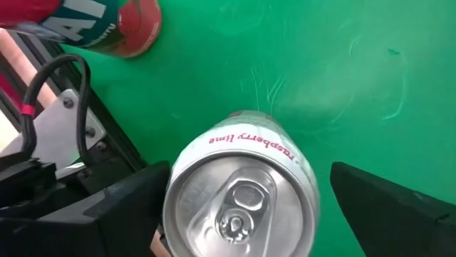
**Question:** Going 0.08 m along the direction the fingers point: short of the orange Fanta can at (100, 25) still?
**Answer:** no

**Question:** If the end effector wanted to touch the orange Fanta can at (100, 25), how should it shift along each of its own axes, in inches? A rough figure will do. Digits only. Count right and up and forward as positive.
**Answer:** -3, 3, 2

